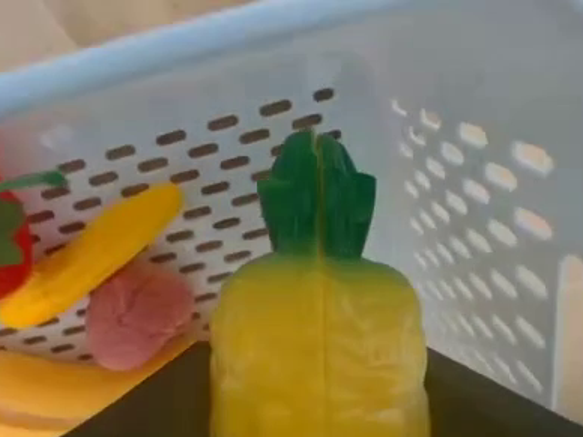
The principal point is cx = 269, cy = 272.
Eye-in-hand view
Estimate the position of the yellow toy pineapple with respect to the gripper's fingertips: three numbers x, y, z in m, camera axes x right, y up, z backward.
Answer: [-0.002, 0.001, 0.026]
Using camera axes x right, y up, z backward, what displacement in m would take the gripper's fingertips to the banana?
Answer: [-0.085, -0.019, -0.034]
